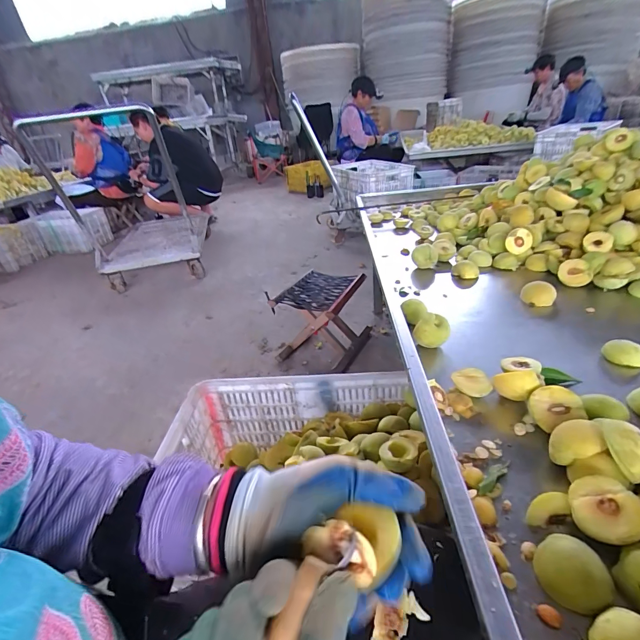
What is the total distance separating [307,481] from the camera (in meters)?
0.24

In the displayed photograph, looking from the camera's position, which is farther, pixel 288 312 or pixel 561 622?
pixel 288 312

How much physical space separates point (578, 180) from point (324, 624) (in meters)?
1.05

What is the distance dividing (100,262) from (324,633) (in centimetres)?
199.9

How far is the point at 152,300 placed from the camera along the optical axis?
173.5 centimetres

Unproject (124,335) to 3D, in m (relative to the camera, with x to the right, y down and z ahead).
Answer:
(-0.787, 0.062, 1.459)

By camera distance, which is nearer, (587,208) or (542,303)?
(542,303)

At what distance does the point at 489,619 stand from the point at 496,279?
2.238 ft

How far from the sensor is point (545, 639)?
0.912 ft

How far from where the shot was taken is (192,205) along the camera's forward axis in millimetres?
2602

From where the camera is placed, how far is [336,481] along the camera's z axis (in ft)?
0.78

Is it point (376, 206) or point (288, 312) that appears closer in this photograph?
point (376, 206)

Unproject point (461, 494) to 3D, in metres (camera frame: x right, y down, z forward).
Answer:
(0.128, 0.159, 0.329)

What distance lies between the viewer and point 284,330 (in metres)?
1.37

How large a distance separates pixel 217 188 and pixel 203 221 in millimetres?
298

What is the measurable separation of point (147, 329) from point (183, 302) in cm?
25.0

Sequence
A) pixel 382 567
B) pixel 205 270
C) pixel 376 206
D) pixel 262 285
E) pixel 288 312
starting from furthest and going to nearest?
pixel 205 270 → pixel 262 285 → pixel 288 312 → pixel 376 206 → pixel 382 567

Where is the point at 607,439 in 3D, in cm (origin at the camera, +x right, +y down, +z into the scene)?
(28.3, 11.8, 35.7)

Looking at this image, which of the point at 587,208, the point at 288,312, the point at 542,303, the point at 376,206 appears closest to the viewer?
the point at 542,303

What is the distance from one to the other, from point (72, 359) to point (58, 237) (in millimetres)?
1429

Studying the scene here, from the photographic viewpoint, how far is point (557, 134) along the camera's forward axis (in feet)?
6.27

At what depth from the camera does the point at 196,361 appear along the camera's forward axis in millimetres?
1350

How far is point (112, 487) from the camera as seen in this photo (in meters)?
0.26
